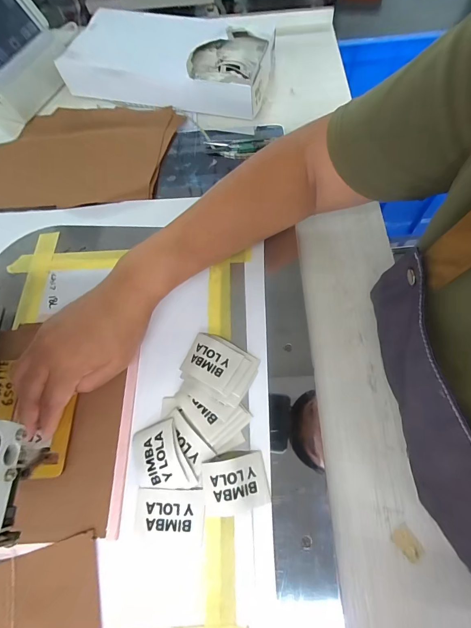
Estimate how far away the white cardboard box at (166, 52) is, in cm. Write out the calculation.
Endpoints: (59, 56), (269, 81)
True span ≈ 33.3 cm
Span in the image = sqrt((269 - 59)^2 + (81 - 56)^2) = 211 px
Focal length ≈ 320 px
Distance = focal length * true span / span in the image = 320 * 33.3 / 211 = 50.5 cm
